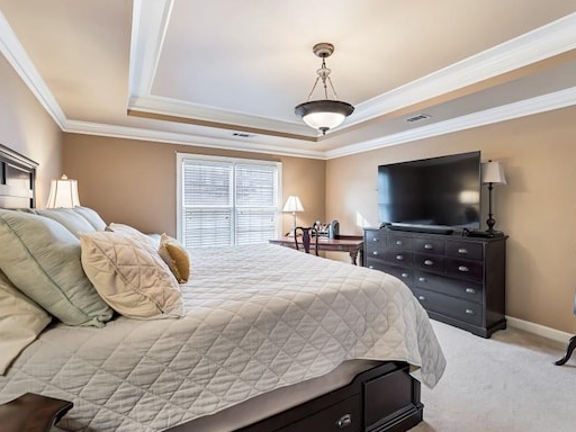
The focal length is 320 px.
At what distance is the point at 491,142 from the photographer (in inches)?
134

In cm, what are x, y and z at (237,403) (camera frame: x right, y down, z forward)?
(-20, 78, 136)

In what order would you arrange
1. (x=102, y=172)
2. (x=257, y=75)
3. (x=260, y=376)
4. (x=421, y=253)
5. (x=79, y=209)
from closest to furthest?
(x=260, y=376) → (x=79, y=209) → (x=257, y=75) → (x=421, y=253) → (x=102, y=172)

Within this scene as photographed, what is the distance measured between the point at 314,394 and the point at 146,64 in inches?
114

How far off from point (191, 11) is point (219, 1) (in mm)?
224

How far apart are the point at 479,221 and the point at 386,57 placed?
1.99m

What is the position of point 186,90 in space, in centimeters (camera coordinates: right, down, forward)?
(-107, -134, 344)

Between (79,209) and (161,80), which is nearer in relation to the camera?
(79,209)

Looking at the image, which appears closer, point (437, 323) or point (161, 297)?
point (161, 297)

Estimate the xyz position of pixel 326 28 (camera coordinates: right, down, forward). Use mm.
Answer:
(285, -1343, 2220)

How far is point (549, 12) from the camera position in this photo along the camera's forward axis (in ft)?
6.23

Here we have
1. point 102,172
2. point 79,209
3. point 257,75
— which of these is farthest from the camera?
point 102,172

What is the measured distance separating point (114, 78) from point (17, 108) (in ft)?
2.34

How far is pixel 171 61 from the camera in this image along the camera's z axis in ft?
9.17

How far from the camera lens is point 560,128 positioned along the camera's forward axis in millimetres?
2805

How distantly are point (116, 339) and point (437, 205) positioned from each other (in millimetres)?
3466

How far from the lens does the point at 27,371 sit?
3.64 feet

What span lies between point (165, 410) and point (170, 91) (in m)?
3.14

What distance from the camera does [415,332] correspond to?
1877 millimetres

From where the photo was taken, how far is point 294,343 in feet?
4.93

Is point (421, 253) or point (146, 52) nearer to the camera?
point (146, 52)

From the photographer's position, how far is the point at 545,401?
2.01 meters

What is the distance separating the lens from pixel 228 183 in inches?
207
